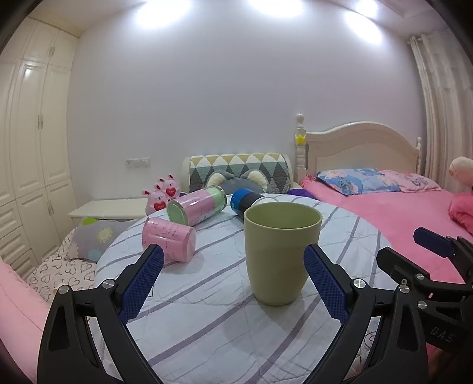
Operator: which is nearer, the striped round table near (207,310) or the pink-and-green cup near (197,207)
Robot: The striped round table
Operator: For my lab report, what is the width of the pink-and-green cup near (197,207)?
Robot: ~6.5 centimetres
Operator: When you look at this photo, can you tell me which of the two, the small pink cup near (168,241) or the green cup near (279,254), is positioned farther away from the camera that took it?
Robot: The small pink cup
